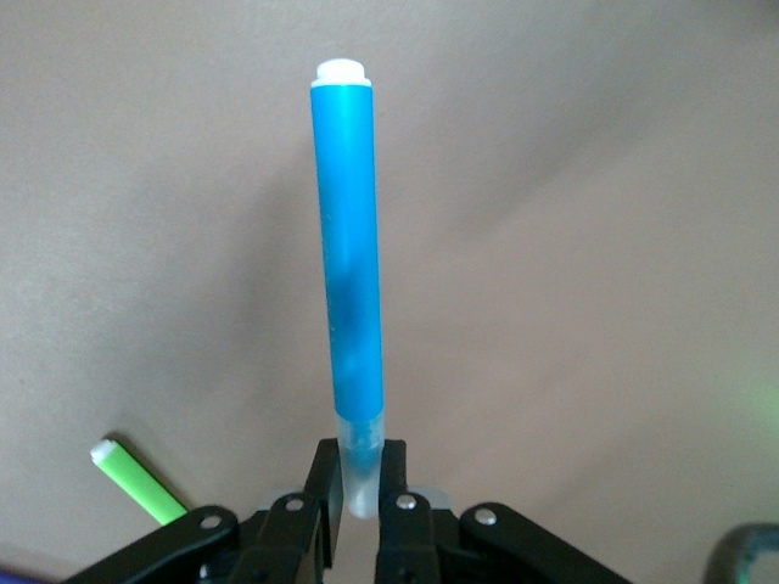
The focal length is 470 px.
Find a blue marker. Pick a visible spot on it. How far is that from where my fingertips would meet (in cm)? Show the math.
Where the fingertips would meet: pixel (361, 465), depth ≈ 16.4 cm
Blue marker: pixel (342, 91), depth ≈ 10.8 cm
Forward = object depth - fingertip depth = 10.8 - 16.4 = -5.6 cm
Right of the fingertips ≈ -0.1 cm
Down from the fingertips ≈ -10.6 cm
Total distance = sqrt(forward^2 + right^2 + down^2) = sqrt((-5.6)^2 + (-0.1)^2 + (-10.6)^2) = 12.0 cm
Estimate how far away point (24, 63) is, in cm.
20.8
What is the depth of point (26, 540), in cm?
30.5
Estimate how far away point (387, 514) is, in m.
0.11
